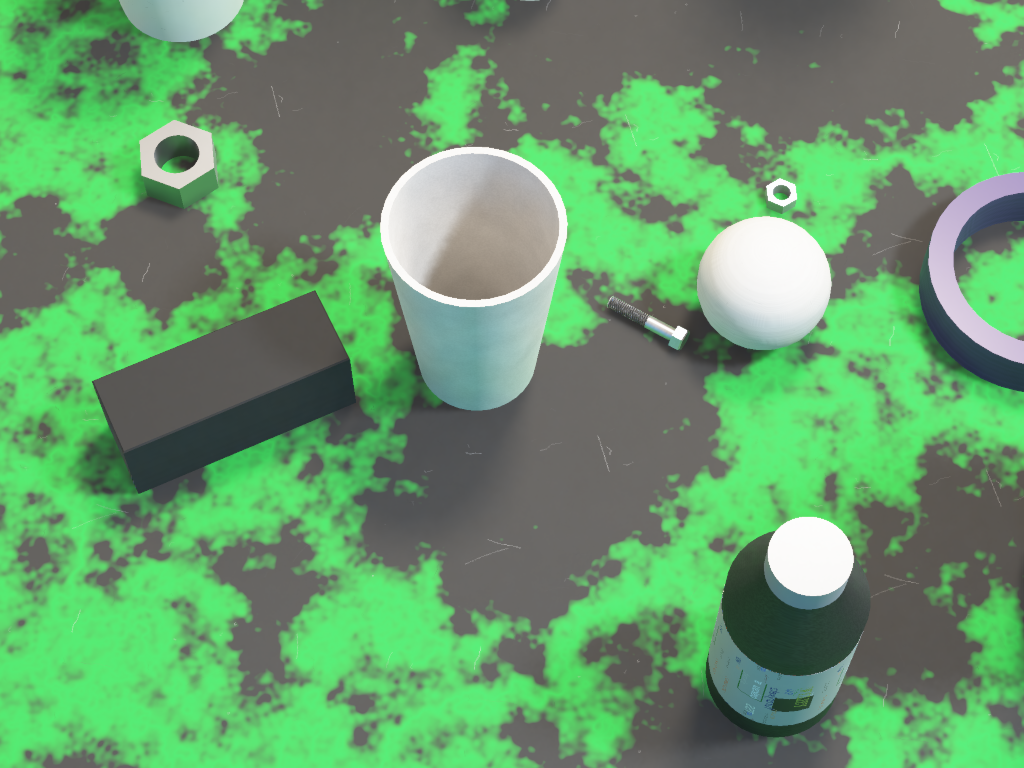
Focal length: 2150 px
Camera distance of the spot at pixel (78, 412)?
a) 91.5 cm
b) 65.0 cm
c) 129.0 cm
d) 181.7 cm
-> a
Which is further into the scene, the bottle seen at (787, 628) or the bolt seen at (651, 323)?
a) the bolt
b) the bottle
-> a
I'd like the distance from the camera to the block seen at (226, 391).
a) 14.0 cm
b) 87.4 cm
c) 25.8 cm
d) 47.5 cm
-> b
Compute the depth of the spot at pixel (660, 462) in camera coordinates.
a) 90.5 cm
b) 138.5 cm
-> a
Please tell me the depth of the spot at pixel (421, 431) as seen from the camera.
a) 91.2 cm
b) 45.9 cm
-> a
